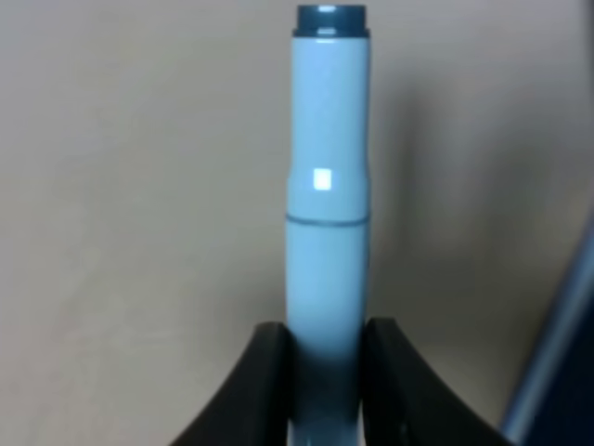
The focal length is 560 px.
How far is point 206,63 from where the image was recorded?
0.659ft

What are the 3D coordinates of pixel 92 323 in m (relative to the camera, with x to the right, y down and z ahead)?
(-0.080, 0.041, 0.224)

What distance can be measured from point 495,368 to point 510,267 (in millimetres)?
48

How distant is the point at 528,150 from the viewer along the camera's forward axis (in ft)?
0.737

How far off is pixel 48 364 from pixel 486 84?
0.203 metres

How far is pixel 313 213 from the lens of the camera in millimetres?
106

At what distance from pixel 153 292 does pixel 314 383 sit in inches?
4.88

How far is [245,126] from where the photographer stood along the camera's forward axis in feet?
0.684

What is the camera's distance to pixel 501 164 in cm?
22.5

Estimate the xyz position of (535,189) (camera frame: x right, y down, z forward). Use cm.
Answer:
(9.7, -1.2, 23.0)

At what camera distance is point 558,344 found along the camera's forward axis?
0.779 ft

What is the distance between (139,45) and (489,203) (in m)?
0.147

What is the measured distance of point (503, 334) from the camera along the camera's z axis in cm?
24.7

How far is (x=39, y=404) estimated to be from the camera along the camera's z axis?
232mm

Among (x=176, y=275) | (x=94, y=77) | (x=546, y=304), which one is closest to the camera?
(x=94, y=77)

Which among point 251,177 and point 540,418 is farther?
point 540,418

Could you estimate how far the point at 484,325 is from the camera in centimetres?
24.5

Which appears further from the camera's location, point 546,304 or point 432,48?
point 546,304

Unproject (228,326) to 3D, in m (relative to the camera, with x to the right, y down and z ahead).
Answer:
(-0.027, 0.044, 0.232)

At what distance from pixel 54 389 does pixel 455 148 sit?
18.7 centimetres

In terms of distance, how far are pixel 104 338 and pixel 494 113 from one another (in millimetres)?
176

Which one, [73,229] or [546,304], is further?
[546,304]

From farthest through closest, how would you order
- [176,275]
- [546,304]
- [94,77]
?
1. [546,304]
2. [176,275]
3. [94,77]
